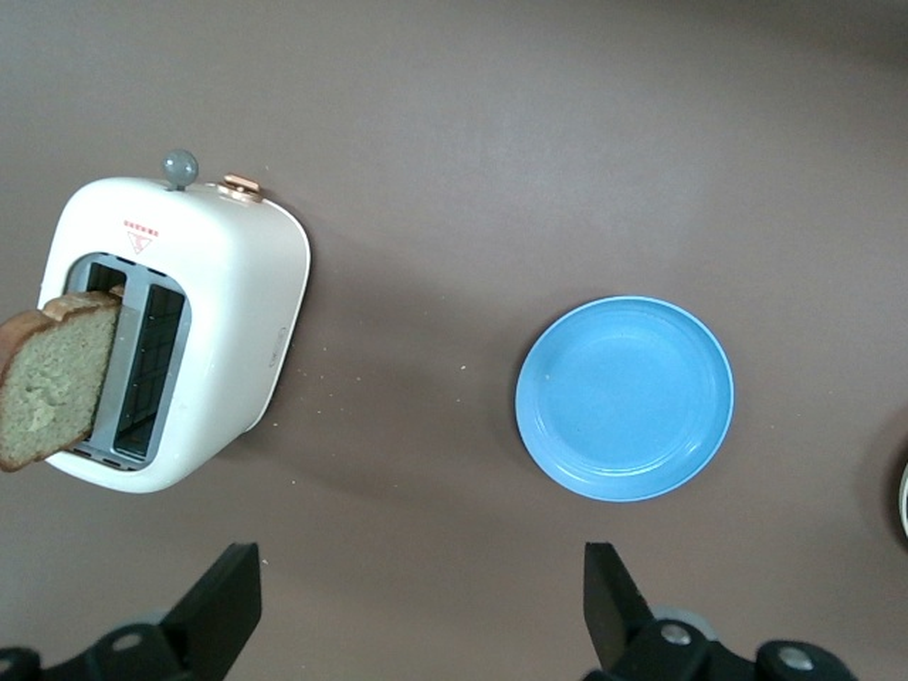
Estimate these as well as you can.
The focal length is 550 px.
From the blue plate located at column 626, row 386, is the gripper toward the right or left edge of the image?
Left.
In this photo, is the gripper on the left or the right side of the bread slice?
Right.
Are the fingertips left or right of the toaster from this viewpoint?
Right.
Down or up: in the picture, where is the blue plate located at column 626, row 386 compared with the toaster?
Down.
Would a 30 cm forward shift leave the gripper's fingertips beyond the bread slice? Answer yes or no.
Yes.
Would a 40 cm advance of the gripper push its fingertips past the spot where they're even with the toaster? Answer yes or no.
Yes.
From the camera's point of view, does the blue plate located at column 626, row 386 need to move closer or farther to get to the toaster?
Closer.
